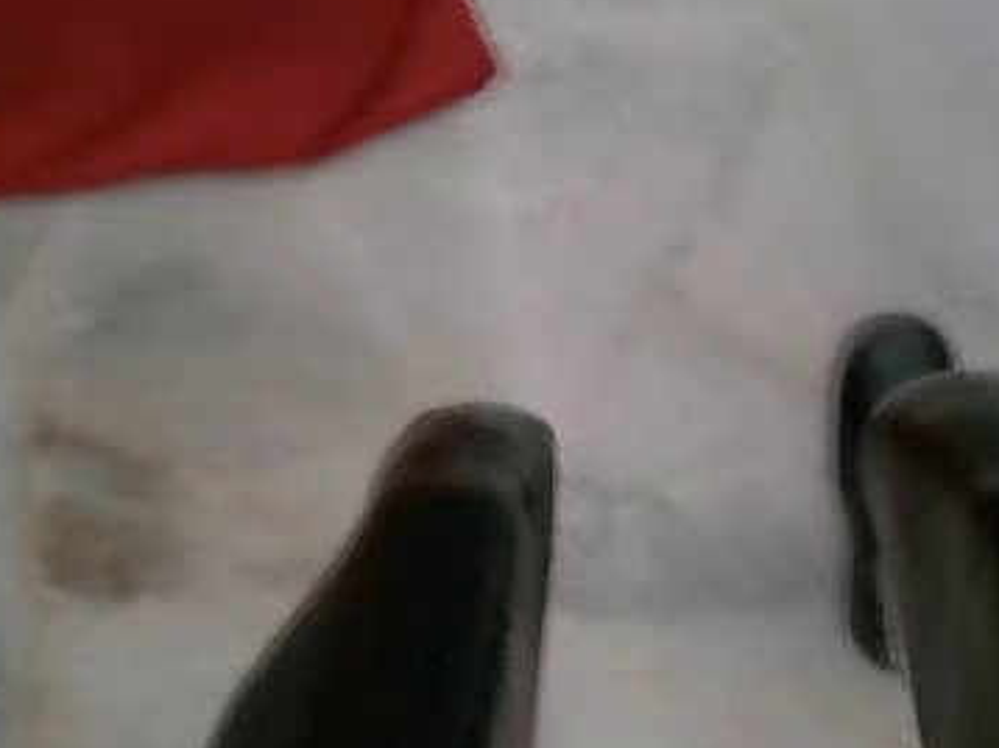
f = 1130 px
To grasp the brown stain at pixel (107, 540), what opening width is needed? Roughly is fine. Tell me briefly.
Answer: Just about 8cm.
